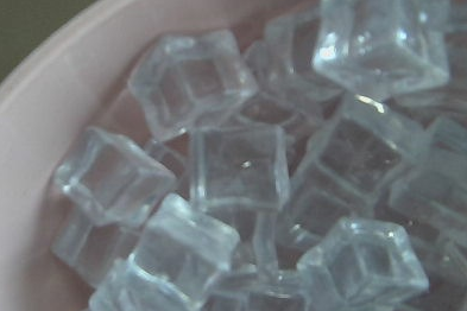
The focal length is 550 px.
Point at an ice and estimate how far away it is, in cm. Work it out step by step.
Pixel: (379, 48)
Edge pixels: (321, 25), (445, 27)
Apparent span = √((445 − 321)² + (27 − 25)²) = 124 px
Physical span ≈ 2.7 cm
Depth = focal length × physical span / apparent span = 550 × 2.7 / 124 = 12.0 cm
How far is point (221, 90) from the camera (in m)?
0.144
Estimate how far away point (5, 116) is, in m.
0.111
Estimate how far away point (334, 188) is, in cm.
14.9
